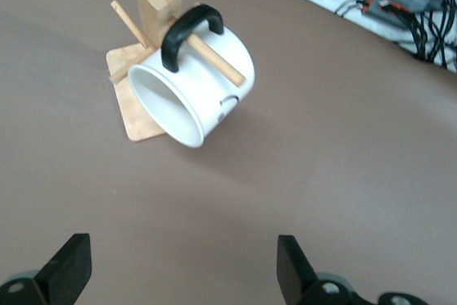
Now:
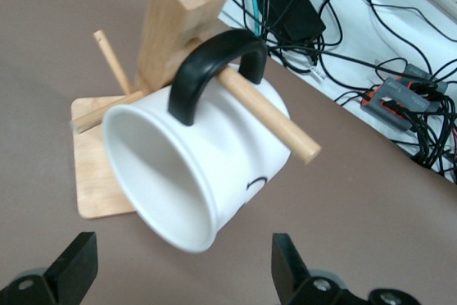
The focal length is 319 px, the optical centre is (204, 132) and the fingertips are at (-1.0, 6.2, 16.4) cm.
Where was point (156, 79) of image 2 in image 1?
[156, 41]
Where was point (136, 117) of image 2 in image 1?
[145, 72]
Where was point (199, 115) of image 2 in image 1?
[182, 64]
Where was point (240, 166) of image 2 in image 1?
[214, 92]
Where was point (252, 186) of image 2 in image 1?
[225, 103]
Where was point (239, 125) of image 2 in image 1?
[209, 66]
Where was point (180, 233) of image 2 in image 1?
[190, 137]
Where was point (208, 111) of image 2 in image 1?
[188, 60]
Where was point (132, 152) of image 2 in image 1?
[150, 91]
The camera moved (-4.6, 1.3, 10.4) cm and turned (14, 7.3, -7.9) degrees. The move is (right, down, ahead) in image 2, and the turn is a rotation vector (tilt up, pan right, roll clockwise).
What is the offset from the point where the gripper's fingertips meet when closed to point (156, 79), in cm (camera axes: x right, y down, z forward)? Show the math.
Same point in image 1: (156, 41)
Lens distortion: small
Corrected for the turn = (156, 41) rotated by (-14, -7.3, 7.9) degrees = (124, 112)
Shift in y = 112 - 79 = 33 px
Pixels from centre = 112 - 132 = -20 px
Depth = (focal length * move down - pixels from centre * move ahead) / shift = (319 * 1.3 - (-20) * 10.4) / 33 = (414.7 - (-208)) / 33 = 622.7 / 33 = 18.9 cm
Right of the camera = (x - centre x) * depth / focal length = (156 - 204) * 18.9 / 319 = -2.8 cm
Down from the camera = (y - centre y) * depth / focal length = (79 - 132) * 18.9 / 319 = -3.1 cm
From the fingertips = (right, down, depth) - fingertips = (-2.8, -3.1, 18.9) - (-1.0, 6.2, 16.4) = (-1.8, -9.3, 2.5) cm
Between the fingers? no
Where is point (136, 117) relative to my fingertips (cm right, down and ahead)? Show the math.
Same point in image 1: (145, 72)
Lens distortion: small
Corrected for the turn = (145, 72) rotated by (-14, -7.3, 7.9) degrees = (107, 139)
Shift in x = 107 - 136 = -29 px
Pixels from centre = 107 - 204 = -97 px
Depth = (focal length * move right - pixels from centre * move ahead) / shift = (319 * (-4.6) - (-97) * 10.4) / (-29) = (-1467.4 - (-1008.8)) / (-29) = -458.6 / (-29) = 15.8 cm
Right of the camera = (x - centre x) * depth / focal length = (136 - 204) * 15.8 / 319 = -3.4 cm
Down from the camera = (y - centre y) * depth / focal length = (117 - 132) * 15.8 / 319 = -0.7 cm
From the fingertips = (right, down, depth) - fingertips = (-3.4, -0.7, 15.8) - (-1.0, 6.2, 16.4) = (-2.4, -6.9, -0.6) cm
Between the fingers? no
